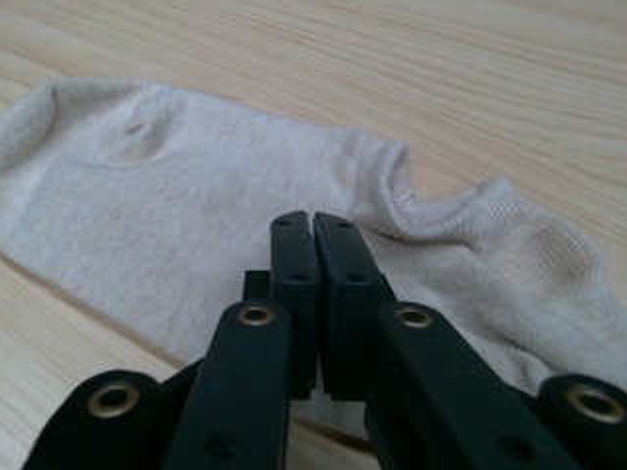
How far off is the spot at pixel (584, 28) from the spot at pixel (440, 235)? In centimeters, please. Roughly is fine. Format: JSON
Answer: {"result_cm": 13}
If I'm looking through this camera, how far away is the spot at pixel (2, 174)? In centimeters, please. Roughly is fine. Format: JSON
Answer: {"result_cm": 12}
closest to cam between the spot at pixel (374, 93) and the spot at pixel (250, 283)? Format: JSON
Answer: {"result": "spot at pixel (250, 283)"}
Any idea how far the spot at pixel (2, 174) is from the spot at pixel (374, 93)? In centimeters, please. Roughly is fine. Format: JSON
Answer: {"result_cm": 12}
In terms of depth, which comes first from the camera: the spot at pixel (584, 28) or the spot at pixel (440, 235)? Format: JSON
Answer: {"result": "spot at pixel (440, 235)"}
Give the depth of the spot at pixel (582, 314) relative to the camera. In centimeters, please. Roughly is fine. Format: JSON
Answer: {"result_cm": 10}
